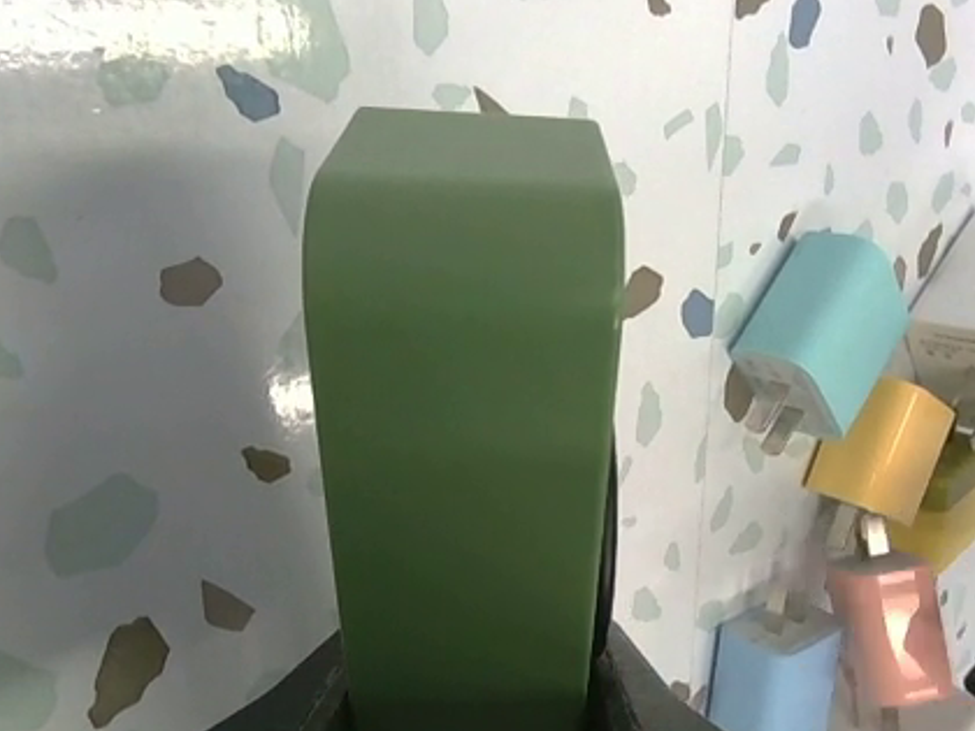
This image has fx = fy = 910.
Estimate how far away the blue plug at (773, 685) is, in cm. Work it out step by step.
Physical span ≈ 3.9 cm
Endpoints: (714, 677), (831, 693)
Span in pixels = √((831 − 714)² + (693 − 677)²) = 118 px
Distance from the camera = focal length × physical span ÷ span in pixels = 910 × 3.9 ÷ 118 = 30.1 cm
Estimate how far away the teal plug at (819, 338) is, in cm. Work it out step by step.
Physical span ≈ 6.1 cm
Endpoints: (761, 431), (876, 248)
Span in pixels = √((876 − 761)² + (431 − 248)²) = 216 px
Distance from the camera = focal length × physical span ÷ span in pixels = 910 × 6.1 ÷ 216 = 25.7 cm
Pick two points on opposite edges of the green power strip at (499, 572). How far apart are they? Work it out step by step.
Physical span ≈ 2.6 cm
Endpoints: (335, 572), (597, 572)
Span in pixels = 597 − 335 = 262 px
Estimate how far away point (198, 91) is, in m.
0.140
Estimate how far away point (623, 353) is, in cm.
22.3
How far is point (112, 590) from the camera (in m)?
0.153
